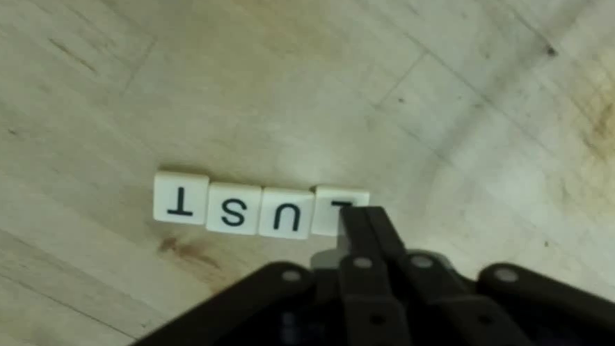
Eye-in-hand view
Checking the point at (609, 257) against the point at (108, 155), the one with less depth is the point at (108, 155).
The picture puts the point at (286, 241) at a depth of 19.0cm.
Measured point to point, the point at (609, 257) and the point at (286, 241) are 12.4cm apart.
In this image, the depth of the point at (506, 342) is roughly 9.3cm.
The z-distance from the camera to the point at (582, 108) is 17.5cm.
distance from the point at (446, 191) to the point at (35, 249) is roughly 15.3cm
